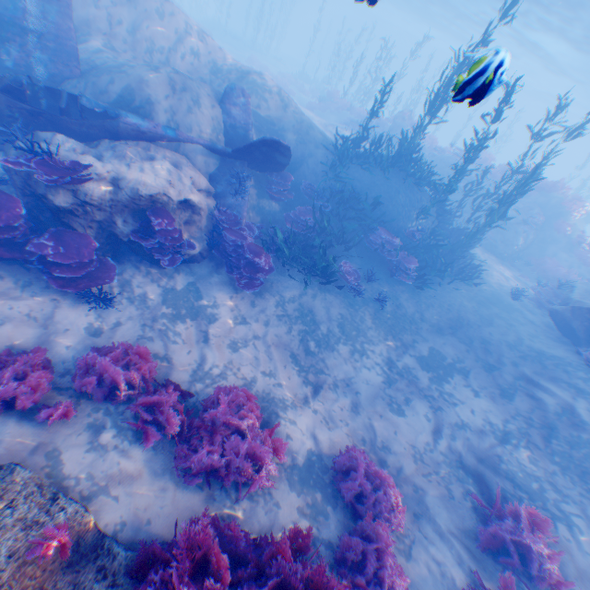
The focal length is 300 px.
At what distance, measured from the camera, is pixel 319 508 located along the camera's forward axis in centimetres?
523

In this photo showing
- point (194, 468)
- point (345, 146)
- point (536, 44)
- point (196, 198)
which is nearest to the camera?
point (194, 468)

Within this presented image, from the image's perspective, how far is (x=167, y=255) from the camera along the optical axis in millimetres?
7707

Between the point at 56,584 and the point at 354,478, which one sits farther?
the point at 354,478

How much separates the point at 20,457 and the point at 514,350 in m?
12.1

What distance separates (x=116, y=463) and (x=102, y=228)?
5.29 meters

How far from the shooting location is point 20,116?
24.4ft

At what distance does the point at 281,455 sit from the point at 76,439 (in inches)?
132

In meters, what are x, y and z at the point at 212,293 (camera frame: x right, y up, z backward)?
(-2.39, 0.04, -8.53)

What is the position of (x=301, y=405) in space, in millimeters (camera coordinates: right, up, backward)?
(168, -2680, -7176)

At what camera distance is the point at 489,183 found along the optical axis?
19359 millimetres

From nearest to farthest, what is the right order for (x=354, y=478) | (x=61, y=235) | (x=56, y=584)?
(x=56, y=584), (x=354, y=478), (x=61, y=235)

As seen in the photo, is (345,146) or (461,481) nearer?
(461,481)

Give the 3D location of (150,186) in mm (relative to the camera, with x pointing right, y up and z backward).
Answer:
(-3492, 2622, -7141)

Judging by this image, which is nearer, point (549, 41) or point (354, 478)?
point (354, 478)

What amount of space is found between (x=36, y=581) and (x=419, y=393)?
8027 mm

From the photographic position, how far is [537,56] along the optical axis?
3177 cm

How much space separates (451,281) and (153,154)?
447 inches

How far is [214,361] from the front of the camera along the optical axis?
7.18 m

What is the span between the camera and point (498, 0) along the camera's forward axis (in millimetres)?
24484

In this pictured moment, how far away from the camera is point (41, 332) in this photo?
597 cm

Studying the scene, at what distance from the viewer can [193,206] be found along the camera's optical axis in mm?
8117

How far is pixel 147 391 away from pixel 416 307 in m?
8.76
